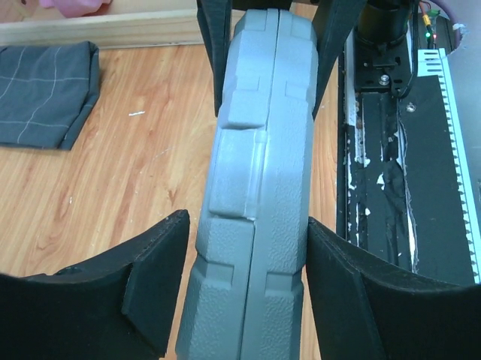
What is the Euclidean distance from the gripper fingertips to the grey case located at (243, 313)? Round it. The grey case located at (243, 313) is 5 cm away.
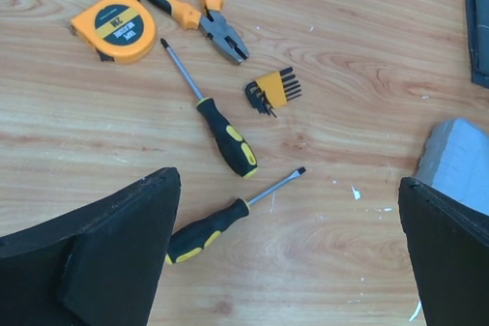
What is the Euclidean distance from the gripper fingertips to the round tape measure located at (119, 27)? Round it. The round tape measure located at (119, 27) is 27 cm away.
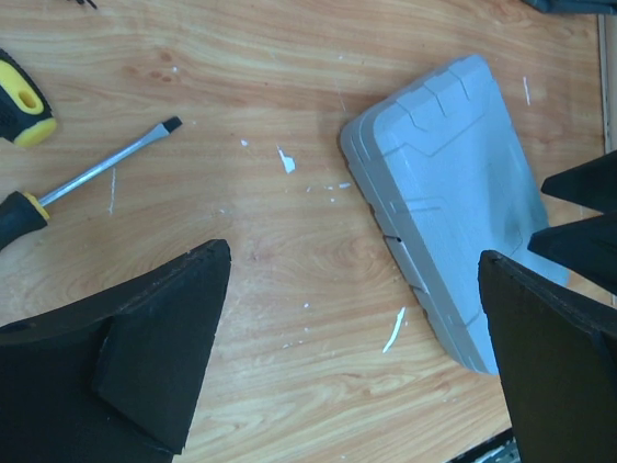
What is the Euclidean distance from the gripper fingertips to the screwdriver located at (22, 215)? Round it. The screwdriver located at (22, 215) is 14 cm away.
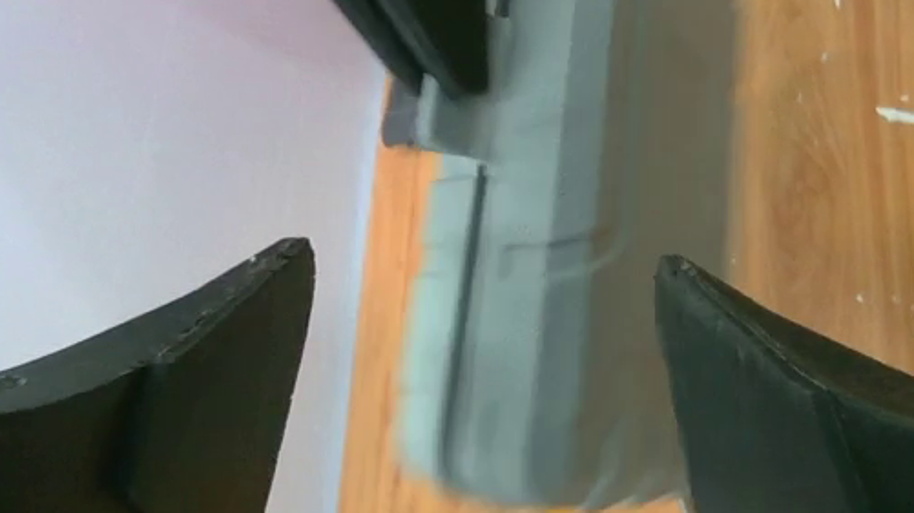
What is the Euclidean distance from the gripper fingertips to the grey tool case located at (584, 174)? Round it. The grey tool case located at (584, 174) is 3 cm away.
